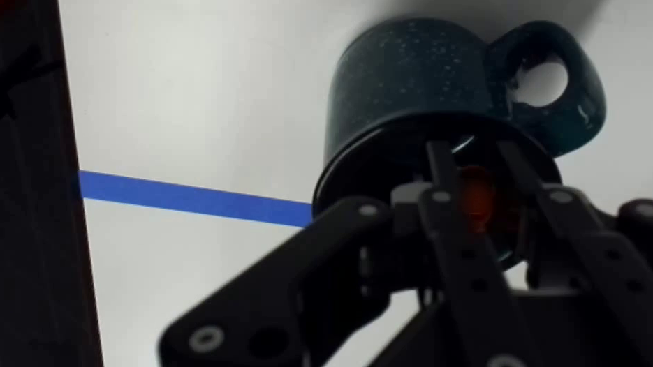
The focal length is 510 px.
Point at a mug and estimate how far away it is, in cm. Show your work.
Position in the image: (417, 68)
Edges: (330, 90), (600, 85)
Size in pixels = sqrt((600 - 330)^2 + (90 - 85)^2) = 270 px
Real size ≈ 12.1 cm
Distance = focal length * real size / size in pixels = 510 * 12.1 / 270 = 22.9 cm
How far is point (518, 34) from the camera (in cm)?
25.2
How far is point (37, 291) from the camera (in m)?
1.68
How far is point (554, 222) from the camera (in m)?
0.11
